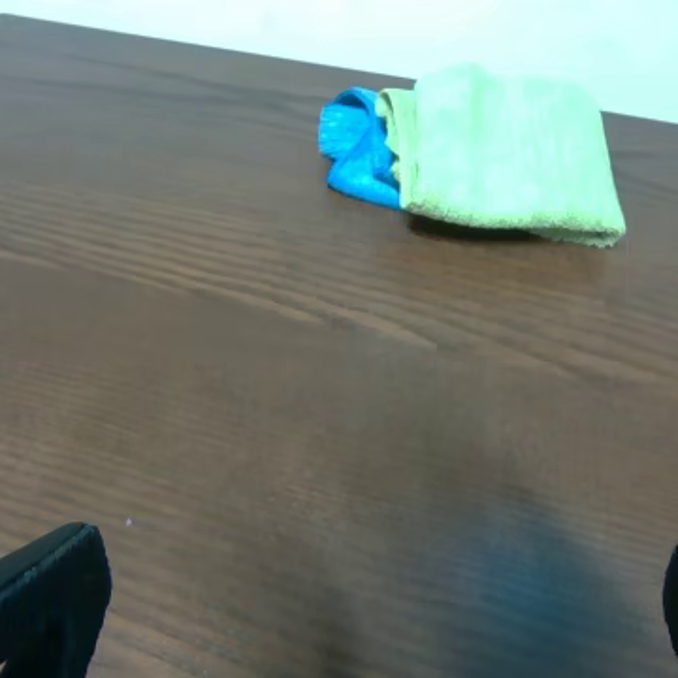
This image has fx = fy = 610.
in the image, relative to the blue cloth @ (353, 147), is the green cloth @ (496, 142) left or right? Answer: right
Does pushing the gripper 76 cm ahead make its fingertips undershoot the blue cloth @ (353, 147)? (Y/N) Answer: N
